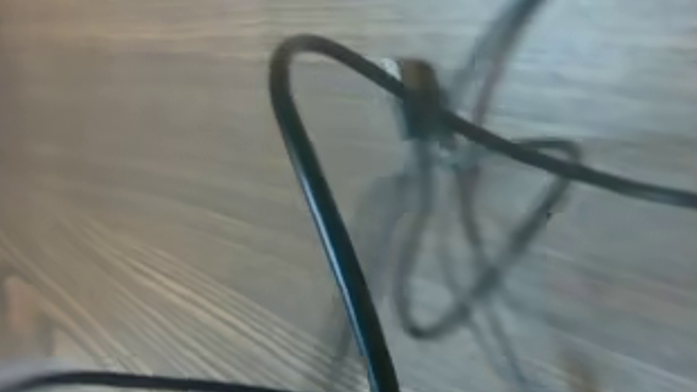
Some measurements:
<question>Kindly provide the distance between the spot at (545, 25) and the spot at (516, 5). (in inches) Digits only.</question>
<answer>0.5</answer>
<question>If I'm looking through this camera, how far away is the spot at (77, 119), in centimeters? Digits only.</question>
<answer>51.7</answer>
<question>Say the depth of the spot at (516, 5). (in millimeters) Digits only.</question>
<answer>223</answer>
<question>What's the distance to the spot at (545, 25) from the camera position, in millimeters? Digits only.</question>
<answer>216</answer>
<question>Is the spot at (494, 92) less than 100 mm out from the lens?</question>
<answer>no</answer>
